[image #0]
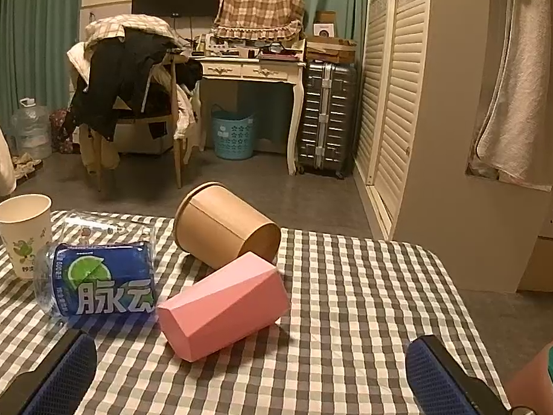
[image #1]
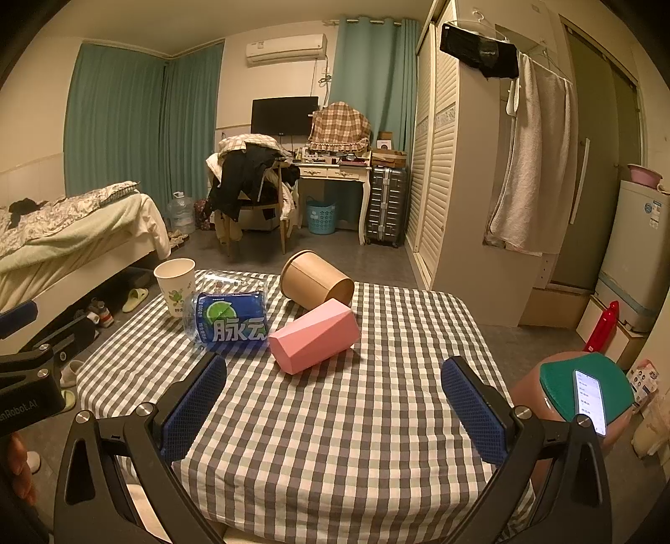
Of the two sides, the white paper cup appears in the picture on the left.
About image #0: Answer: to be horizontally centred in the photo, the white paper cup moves right.
